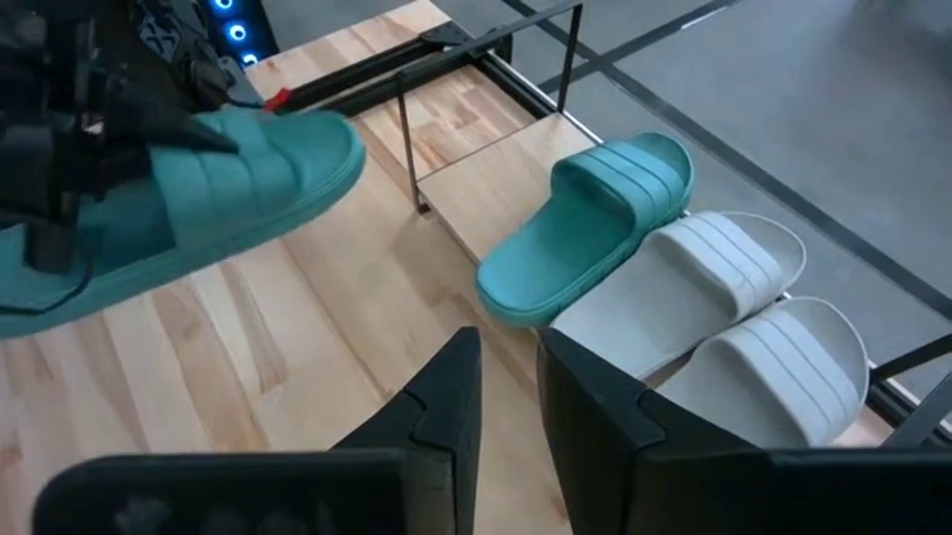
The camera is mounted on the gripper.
Question: width of the teal slide at pixel (622,185) more than 0.04 m?
A: No
B: Yes
Answer: B

Question: Which way should someone move the pale grey slide at pixel (716,265) so it appears centred left-to-right in the photo, with the camera unchanged?
A: right
B: left
Answer: B

Question: To get the teal slide at pixel (622,185) to the horizontal middle of the wrist-camera image, which way does it need to be moved sideways?
A: left
B: right
Answer: A

